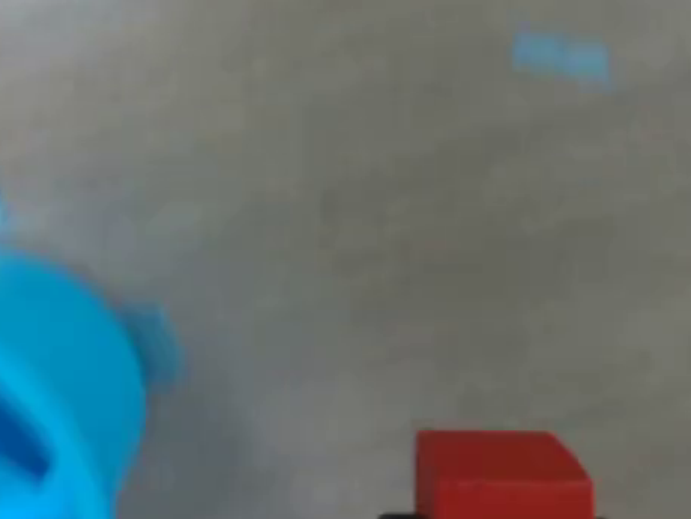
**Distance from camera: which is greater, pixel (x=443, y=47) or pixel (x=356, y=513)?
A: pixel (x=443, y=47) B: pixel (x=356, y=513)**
B: pixel (x=356, y=513)

